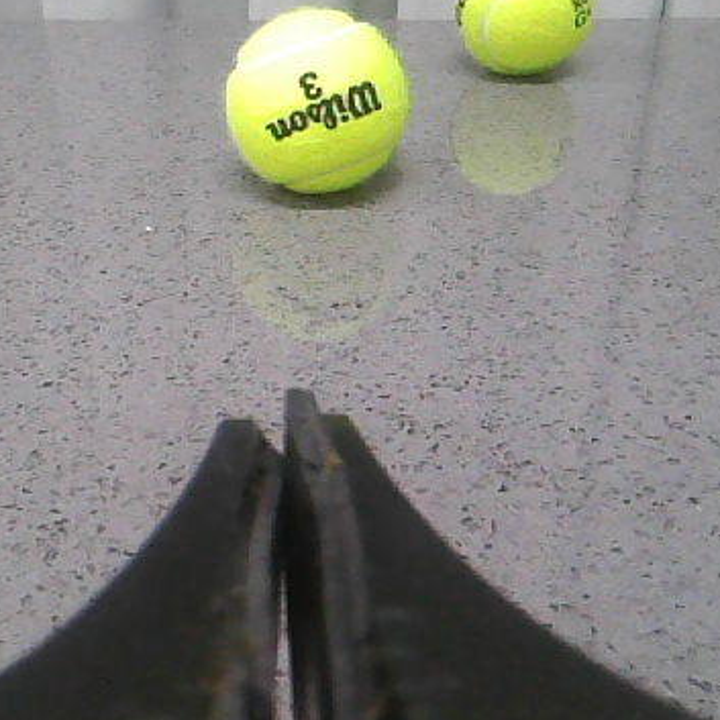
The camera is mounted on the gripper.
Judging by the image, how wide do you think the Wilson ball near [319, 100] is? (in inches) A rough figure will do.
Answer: approx. 3 inches
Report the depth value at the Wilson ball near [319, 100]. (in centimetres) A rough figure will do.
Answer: approx. 36 centimetres
